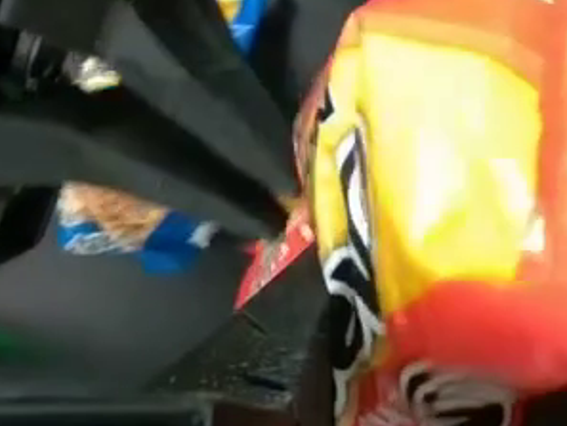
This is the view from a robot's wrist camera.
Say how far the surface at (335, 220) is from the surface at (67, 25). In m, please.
Approximately 0.090 meters.
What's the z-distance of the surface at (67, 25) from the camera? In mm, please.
Roughly 144 millimeters.
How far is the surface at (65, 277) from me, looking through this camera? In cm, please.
I'd estimate 38.3 centimeters.
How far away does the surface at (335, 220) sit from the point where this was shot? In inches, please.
Somewhere near 3.5 inches.
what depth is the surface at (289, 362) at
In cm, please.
I'd say 6.6 centimeters.
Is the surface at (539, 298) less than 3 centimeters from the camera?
No.
